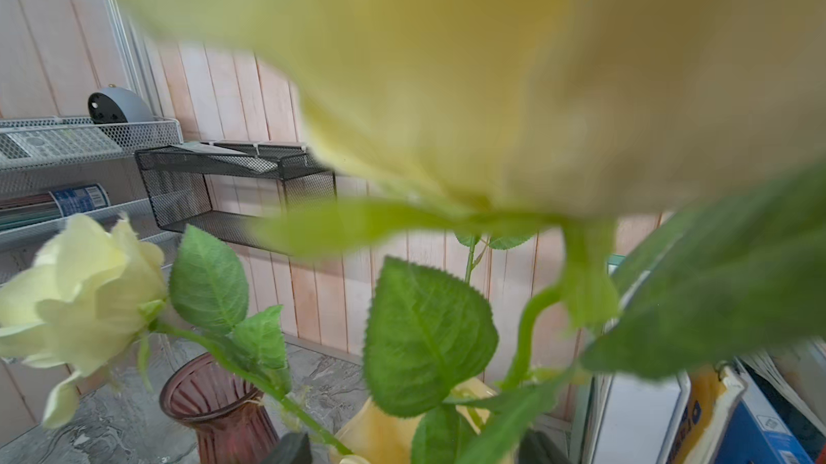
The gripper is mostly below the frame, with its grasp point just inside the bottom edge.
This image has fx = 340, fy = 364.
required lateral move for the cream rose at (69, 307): left
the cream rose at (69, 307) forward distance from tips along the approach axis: 56 millimetres
